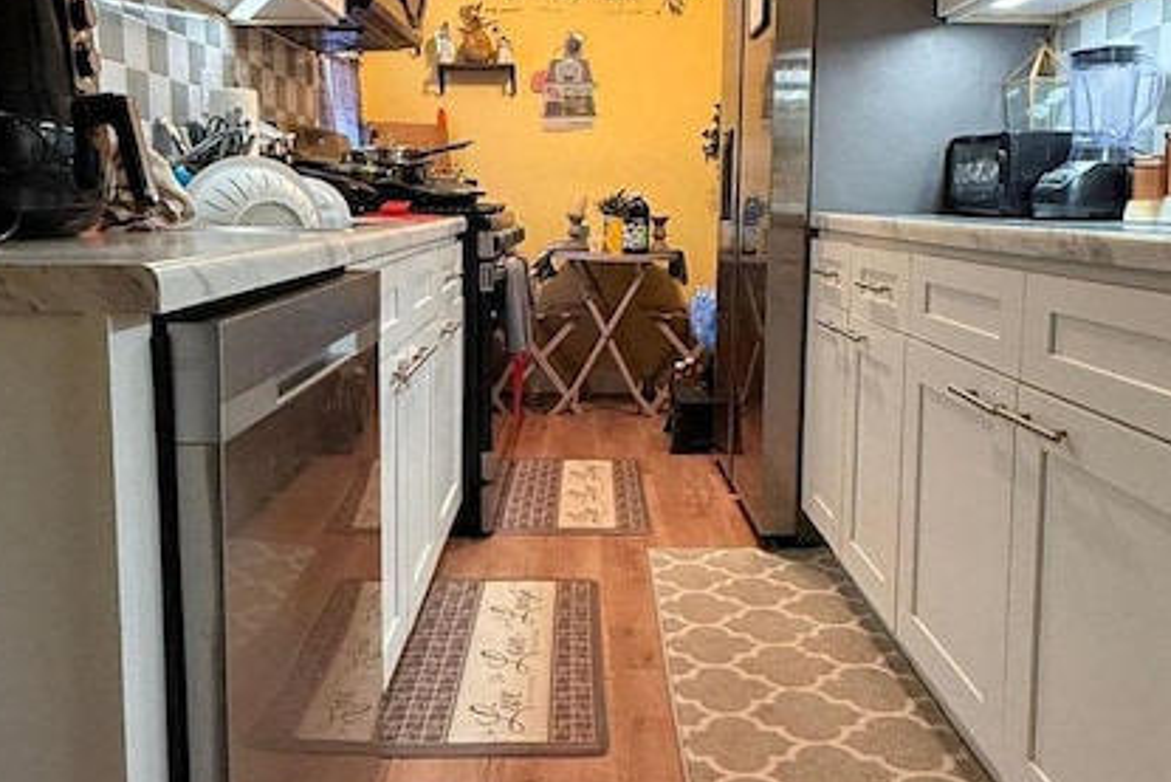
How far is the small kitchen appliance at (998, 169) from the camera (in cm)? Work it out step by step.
Edges: (944, 156), (1069, 156)
True size ≈ 30.0 cm
Size in the image = 1069 - 944 = 125 px
Focal length ≈ 910 px
Depth = focal length * true size / size in the image = 910 * 30.0 / 125 = 218.4 cm
